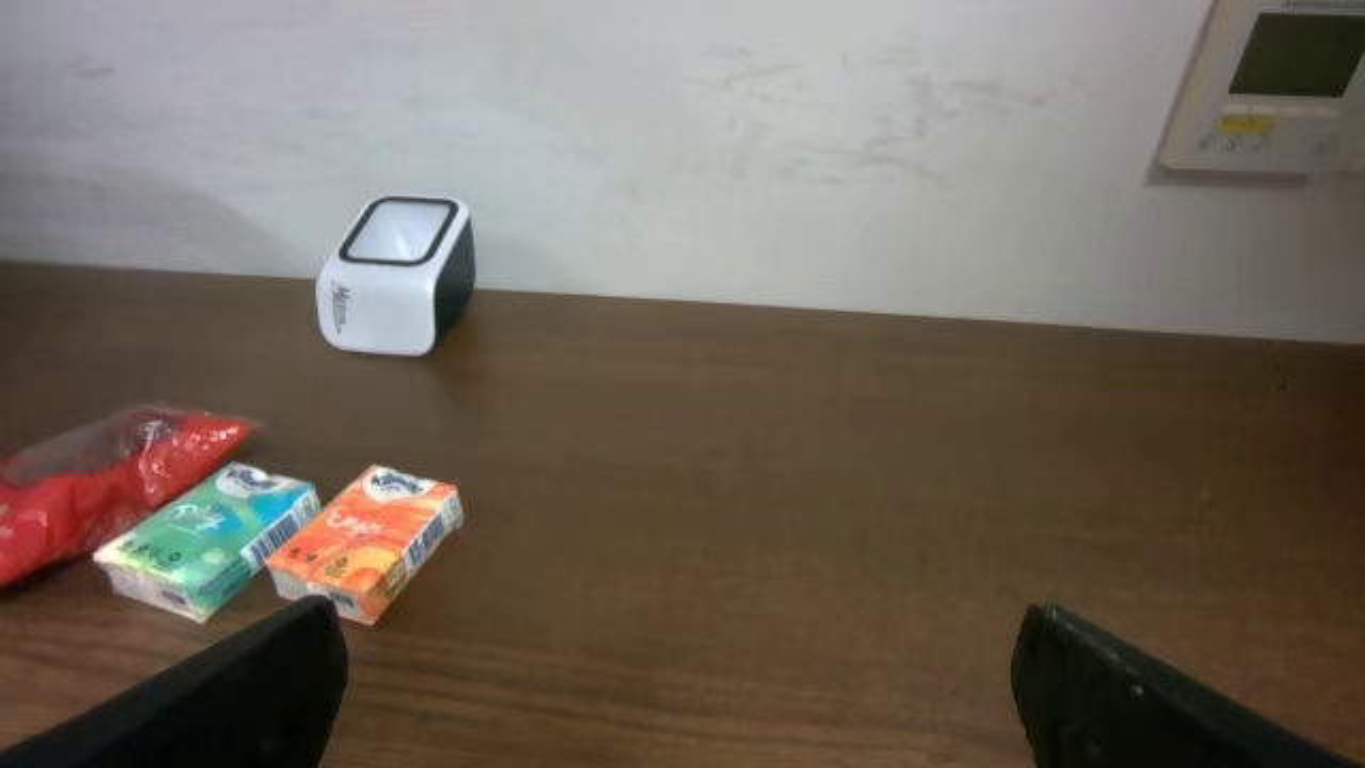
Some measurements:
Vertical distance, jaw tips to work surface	169 mm.
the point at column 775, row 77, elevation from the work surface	192 mm.
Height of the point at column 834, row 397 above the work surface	0 mm.
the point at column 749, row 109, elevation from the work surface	167 mm.
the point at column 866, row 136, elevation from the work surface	152 mm.
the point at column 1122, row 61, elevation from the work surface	216 mm.
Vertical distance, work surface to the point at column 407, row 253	69 mm.
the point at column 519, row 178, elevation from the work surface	102 mm.
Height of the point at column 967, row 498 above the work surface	0 mm.
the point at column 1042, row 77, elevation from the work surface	202 mm.
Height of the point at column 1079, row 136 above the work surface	161 mm.
